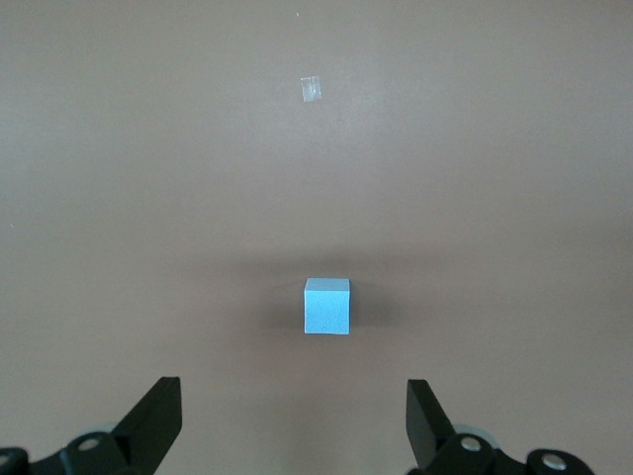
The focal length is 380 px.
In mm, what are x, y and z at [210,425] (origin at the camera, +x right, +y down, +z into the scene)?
(-177, 296, 616)

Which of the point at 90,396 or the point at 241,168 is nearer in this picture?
the point at 241,168

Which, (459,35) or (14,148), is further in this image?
(14,148)

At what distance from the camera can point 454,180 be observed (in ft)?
1.74

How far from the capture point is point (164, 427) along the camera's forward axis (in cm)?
13.6

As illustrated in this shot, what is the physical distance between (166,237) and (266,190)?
163mm

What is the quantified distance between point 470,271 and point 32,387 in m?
0.71

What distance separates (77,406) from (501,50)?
82.4 cm

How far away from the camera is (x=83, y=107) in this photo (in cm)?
52.6

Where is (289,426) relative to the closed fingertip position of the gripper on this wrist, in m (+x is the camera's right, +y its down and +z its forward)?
(-0.038, 0.233, 0.447)

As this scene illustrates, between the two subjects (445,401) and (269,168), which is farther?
(445,401)

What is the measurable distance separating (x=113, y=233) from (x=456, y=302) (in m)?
0.51

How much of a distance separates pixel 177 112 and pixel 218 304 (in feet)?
0.92

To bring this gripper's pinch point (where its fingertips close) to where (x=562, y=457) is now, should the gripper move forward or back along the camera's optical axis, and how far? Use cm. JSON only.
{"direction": "back", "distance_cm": 6.8}

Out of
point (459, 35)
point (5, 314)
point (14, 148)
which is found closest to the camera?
point (459, 35)

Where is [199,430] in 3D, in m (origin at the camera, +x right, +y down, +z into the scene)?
(-0.196, 0.308, 0.619)

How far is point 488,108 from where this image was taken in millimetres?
509

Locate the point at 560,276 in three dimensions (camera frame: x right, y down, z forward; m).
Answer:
(0.348, 0.050, 0.550)

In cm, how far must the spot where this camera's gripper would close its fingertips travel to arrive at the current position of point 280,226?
39.7

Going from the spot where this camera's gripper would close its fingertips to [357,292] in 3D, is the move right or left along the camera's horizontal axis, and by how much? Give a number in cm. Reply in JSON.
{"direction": "right", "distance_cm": 6.6}

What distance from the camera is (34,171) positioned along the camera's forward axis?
546 millimetres

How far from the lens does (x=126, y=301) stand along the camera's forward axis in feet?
1.90

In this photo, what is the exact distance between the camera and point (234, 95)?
1.696 ft

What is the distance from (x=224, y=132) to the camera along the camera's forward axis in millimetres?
527

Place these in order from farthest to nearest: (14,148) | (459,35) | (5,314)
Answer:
(5,314) → (14,148) → (459,35)

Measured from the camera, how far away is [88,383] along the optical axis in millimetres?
609

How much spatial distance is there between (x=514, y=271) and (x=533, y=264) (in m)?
0.03
